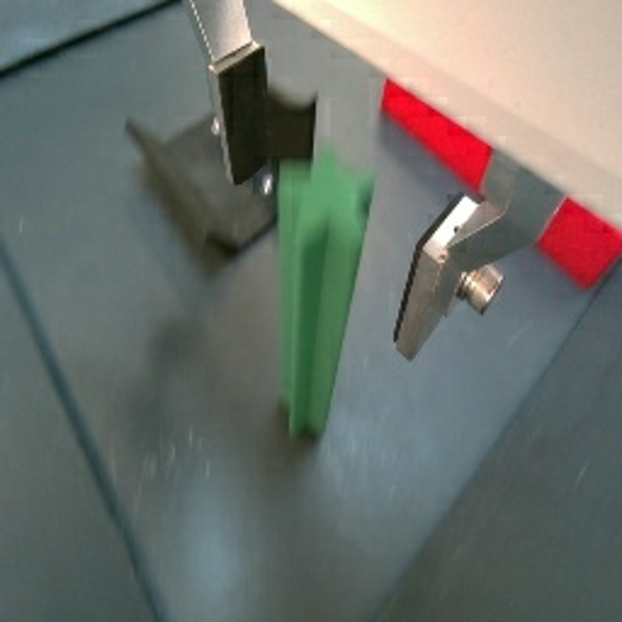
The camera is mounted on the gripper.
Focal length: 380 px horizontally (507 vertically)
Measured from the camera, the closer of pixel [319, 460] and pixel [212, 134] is pixel [319, 460].
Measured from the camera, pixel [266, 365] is 11 inches away.
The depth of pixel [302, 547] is 9 inches.
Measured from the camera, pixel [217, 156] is 13 inches away.
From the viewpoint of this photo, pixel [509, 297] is 12 inches away.
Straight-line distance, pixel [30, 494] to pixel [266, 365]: 6 inches.
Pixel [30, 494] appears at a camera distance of 8 inches.
